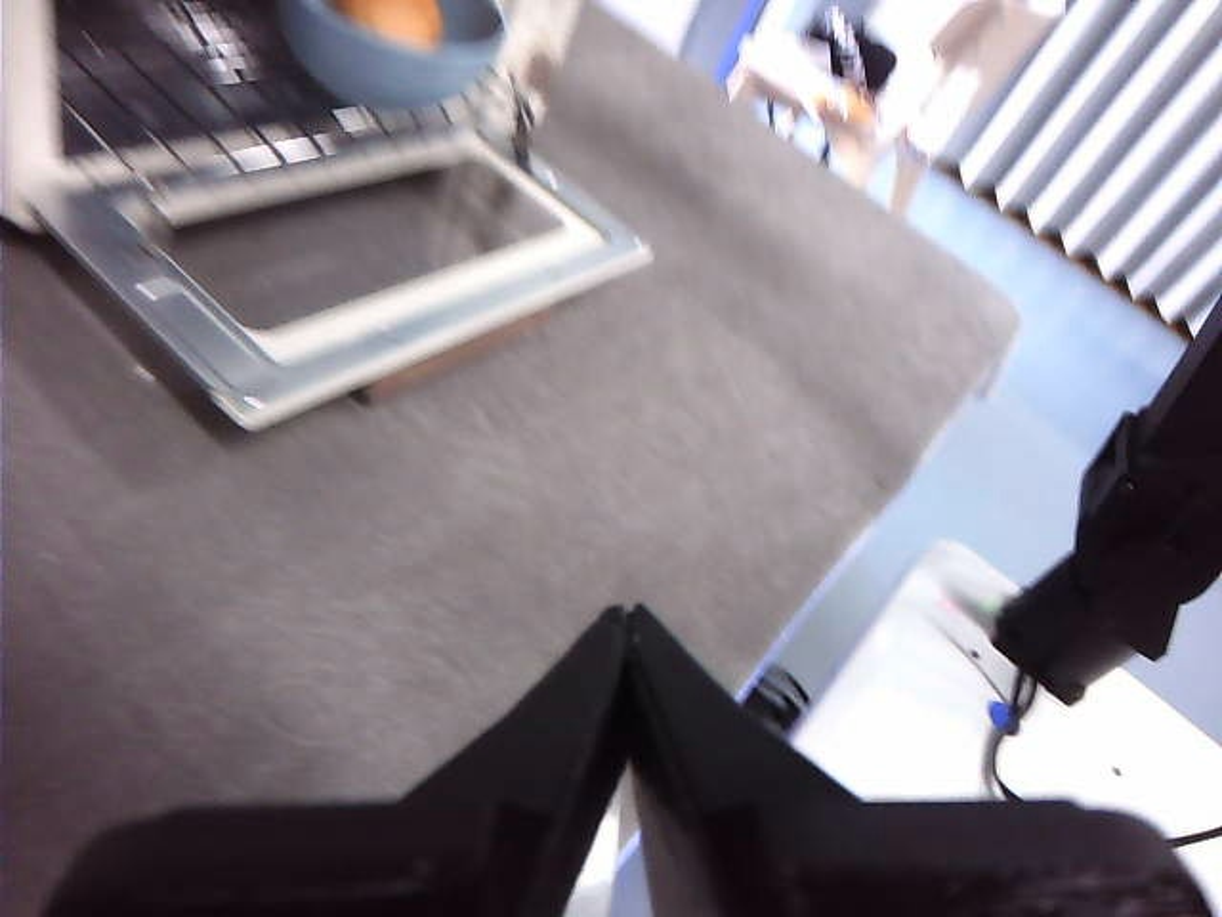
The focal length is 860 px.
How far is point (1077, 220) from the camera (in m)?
3.087
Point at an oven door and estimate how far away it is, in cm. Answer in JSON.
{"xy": [382, 354], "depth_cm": 40.0}
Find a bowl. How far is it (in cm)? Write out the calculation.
Location: (382, 67)
Edge pixels: (293, 55), (495, 55)
Apparent size = 495 − 293 = 202 px
Real size ≈ 11.6 cm
Distance = focal length × real size ÷ apparent size = 860 × 11.6 ÷ 202 = 49.4 cm
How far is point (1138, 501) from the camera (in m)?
0.394
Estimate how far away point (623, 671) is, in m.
0.109
